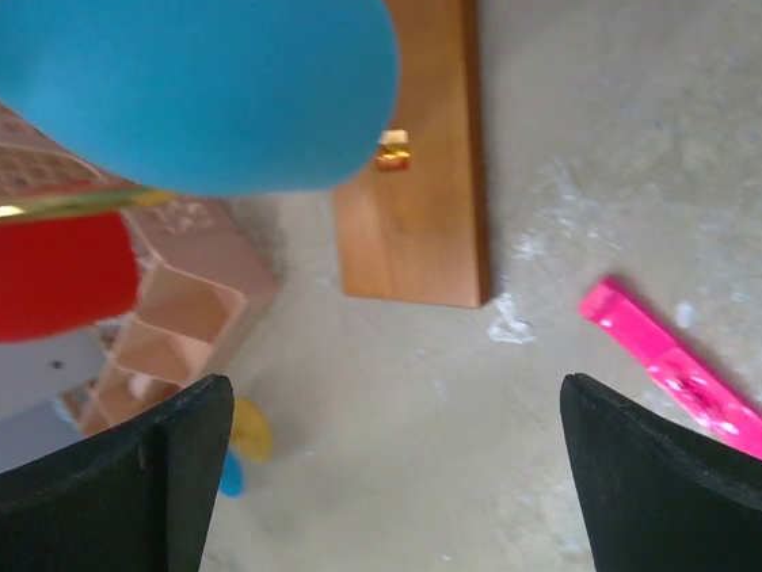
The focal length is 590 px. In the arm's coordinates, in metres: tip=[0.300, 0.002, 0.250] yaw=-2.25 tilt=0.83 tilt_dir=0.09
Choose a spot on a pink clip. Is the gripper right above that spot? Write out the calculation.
Pink clip: at (701, 392)
Spot straight below the gripper: (658, 237)
Offset right in the image ≈ 0.038 m
Offset up in the image ≈ -0.080 m
Image right, in the arm's axes = (cos(yaw), sin(yaw)) = (cos(-2.25), sin(-2.25)) = (-0.628, -0.778)
Image up, in the arm's axes = (-sin(yaw), cos(yaw)) = (0.778, -0.628)
Move = offset right × image right + offset up × image up = 0.038 × (-0.628, -0.778) + (-0.080) × (0.778, -0.628) = (-0.086, 0.021) m
Goal = tip + move = (0.300, 0.002) + (-0.086, 0.021) = (0.214, 0.023) m
Length of the move = √((-0.086)² + 0.021²) = 0.089 m
Lined up (within 0.02 m)? 0.089 ≥ 0.02, so no
